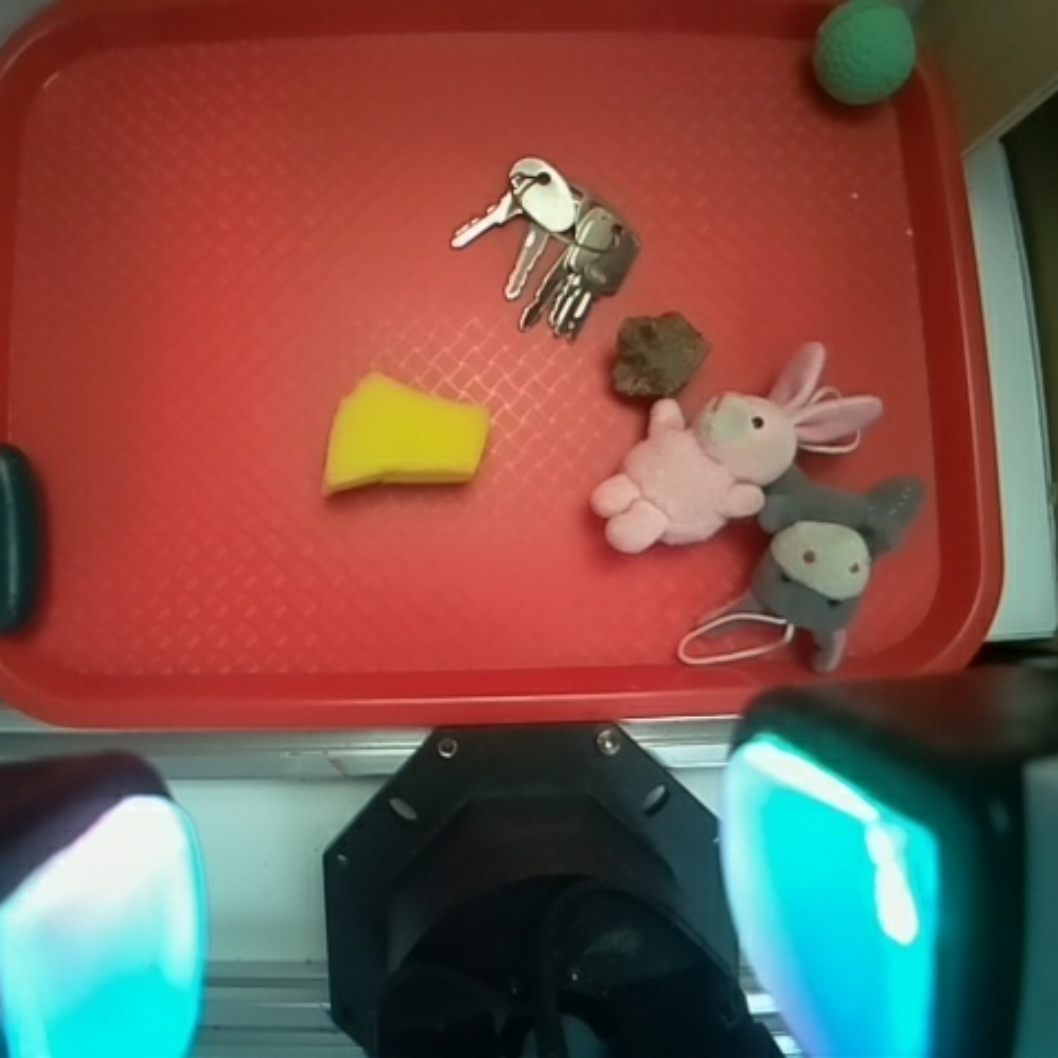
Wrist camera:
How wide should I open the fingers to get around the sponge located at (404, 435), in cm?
It's about 3.6 cm across.
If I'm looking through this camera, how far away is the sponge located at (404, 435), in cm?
Roughly 26.6 cm.
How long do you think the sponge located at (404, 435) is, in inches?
Around 2.3 in, longest side.
